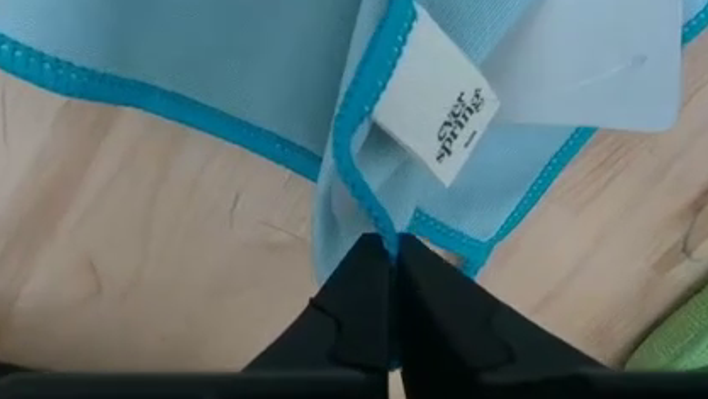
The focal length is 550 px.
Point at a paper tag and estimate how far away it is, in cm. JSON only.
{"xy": [433, 112], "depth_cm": 11.5}
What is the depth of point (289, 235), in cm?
15.8
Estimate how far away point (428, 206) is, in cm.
15.4
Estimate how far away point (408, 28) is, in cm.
10.7
